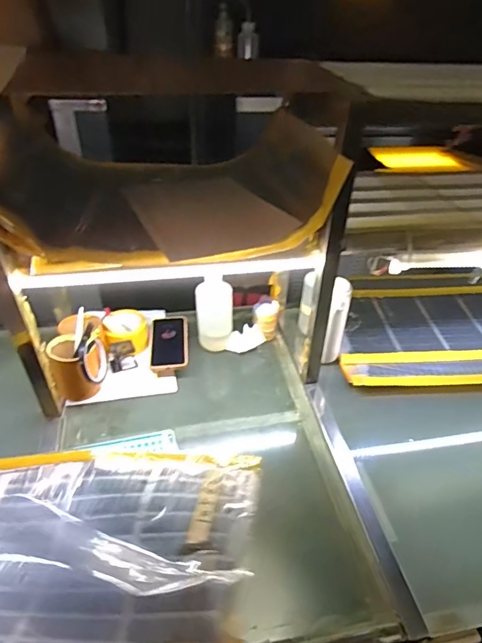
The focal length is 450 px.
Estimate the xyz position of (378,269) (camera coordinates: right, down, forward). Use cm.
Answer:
(24.6, -8.4, 82.0)

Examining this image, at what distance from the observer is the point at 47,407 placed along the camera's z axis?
828 mm

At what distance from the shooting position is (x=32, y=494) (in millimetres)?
604

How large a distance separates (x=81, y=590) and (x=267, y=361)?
2.198ft

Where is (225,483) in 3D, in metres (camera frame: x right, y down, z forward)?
(-0.019, 0.208, 0.546)

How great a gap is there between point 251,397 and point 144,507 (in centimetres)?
55.5

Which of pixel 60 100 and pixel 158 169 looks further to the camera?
pixel 60 100

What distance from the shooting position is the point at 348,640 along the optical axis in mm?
537

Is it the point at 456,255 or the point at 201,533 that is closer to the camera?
the point at 201,533

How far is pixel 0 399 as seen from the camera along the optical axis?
113.9cm

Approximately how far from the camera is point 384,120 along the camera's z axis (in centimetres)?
254.1

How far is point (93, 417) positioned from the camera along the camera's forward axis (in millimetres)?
864

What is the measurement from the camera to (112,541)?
501mm

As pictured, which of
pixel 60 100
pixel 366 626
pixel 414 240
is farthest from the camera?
pixel 60 100

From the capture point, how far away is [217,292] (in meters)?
0.950

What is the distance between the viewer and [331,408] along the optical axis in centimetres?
108.9

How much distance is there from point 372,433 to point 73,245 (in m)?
0.868

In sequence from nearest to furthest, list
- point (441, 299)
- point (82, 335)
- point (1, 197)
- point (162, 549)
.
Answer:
point (162, 549) < point (1, 197) < point (82, 335) < point (441, 299)

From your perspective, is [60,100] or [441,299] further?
[60,100]

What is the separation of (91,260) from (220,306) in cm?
34.8

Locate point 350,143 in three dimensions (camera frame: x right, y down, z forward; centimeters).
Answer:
(15.8, -24.7, 69.5)

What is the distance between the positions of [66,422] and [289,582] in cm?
51.2

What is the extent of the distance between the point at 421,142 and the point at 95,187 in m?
2.313
